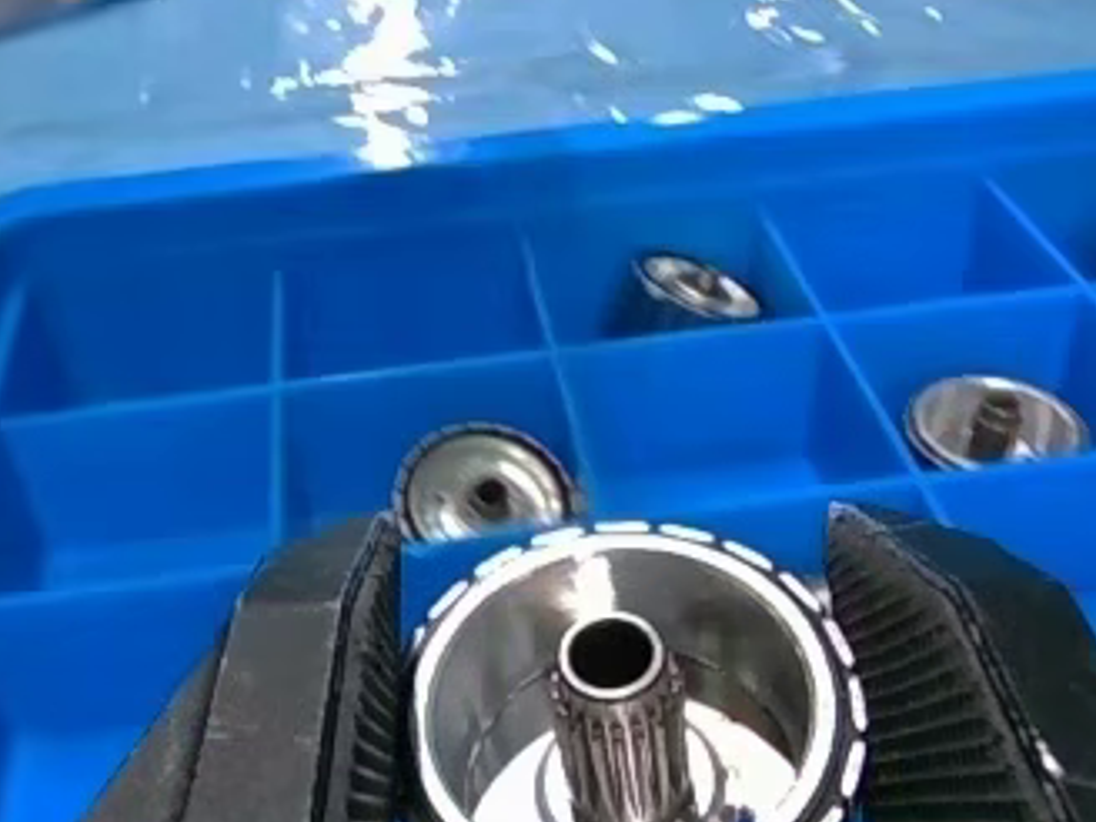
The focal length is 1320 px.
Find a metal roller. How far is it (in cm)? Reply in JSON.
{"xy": [639, 713], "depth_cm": 8.7}
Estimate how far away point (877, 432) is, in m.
0.229
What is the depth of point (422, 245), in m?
0.269
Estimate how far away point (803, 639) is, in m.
0.094
